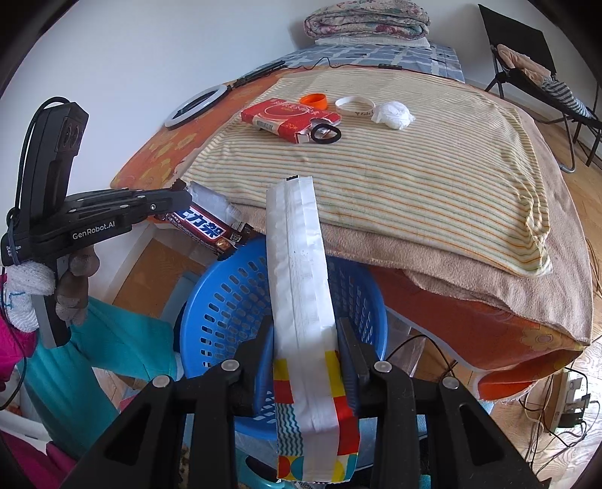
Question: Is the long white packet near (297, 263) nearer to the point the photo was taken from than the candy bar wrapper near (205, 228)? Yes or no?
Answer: yes

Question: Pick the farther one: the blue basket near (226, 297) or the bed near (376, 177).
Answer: I'd go with the blue basket.

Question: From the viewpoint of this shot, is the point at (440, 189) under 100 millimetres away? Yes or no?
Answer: no

